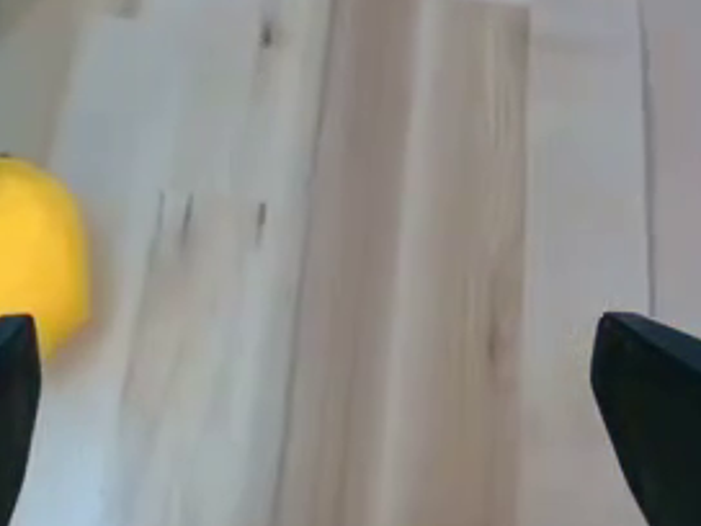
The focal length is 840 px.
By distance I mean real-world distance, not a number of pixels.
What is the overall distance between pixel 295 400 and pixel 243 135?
0.325ft

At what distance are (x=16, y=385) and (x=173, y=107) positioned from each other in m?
0.23

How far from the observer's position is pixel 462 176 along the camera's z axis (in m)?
0.31

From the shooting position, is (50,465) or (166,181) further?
(166,181)

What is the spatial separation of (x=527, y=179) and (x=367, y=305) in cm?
7.7

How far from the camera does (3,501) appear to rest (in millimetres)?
92

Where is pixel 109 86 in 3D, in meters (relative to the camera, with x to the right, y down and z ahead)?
(-0.092, -0.067, 0.307)

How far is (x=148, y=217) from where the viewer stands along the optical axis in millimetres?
293

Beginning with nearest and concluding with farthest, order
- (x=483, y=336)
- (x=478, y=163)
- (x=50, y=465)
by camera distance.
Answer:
(x=50, y=465), (x=483, y=336), (x=478, y=163)

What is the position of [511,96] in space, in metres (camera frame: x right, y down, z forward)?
(0.060, -0.064, 0.325)

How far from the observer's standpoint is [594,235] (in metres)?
0.31

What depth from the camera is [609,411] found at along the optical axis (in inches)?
4.36

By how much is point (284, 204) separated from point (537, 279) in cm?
9.2

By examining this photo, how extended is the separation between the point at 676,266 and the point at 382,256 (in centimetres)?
10.3

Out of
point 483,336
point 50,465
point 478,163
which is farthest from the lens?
point 478,163

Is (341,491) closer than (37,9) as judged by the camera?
Yes

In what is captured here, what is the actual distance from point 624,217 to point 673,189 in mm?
23

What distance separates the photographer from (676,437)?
0.315ft

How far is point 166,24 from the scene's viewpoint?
1.042ft

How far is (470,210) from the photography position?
0.31 m

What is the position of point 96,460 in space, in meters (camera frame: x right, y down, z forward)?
(-0.083, 0.064, 0.265)

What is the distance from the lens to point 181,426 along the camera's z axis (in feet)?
0.89
